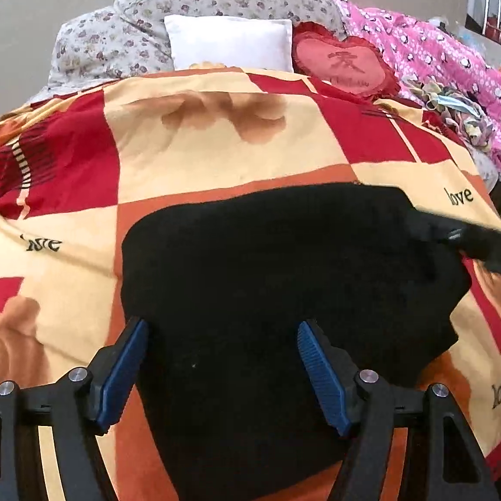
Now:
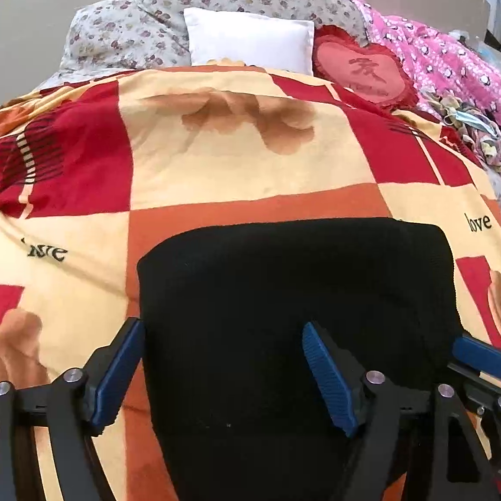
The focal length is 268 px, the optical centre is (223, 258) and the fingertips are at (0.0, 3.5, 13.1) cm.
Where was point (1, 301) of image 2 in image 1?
[2, 292]
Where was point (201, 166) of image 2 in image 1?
[181, 161]
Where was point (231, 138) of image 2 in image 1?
[208, 133]
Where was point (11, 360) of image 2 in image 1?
[11, 342]
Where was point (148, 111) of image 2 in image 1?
[131, 114]
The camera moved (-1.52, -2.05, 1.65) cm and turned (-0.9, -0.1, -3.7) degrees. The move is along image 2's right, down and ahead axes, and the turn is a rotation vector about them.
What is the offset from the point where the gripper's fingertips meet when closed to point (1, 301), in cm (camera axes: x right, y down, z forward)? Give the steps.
In image 1: (2, 292)
Lens distortion: too large to triangulate
Depth ≈ 15.7 cm
Right of the camera ≈ -17.7 cm
Down from the camera ≈ 3.4 cm
Offset = (right, down, depth) − fingertips = (-17.7, 3.4, 15.7) − (0.0, 3.5, 13.1) = (-17.7, -0.1, 2.6) cm
Would closing now pinch that exact spot? no
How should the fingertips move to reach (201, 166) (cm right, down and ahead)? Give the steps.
In image 1: (181, 161)
Lens distortion: too large to triangulate
Depth ≈ 24.8 cm
Right of the camera ≈ -2.1 cm
Down from the camera ≈ -8.9 cm
Offset = (right, down, depth) − fingertips = (-2.1, -8.9, 24.8) − (0.0, 3.5, 13.1) = (-2.1, -12.4, 11.7) cm
Would closing now pinch that exact spot? no
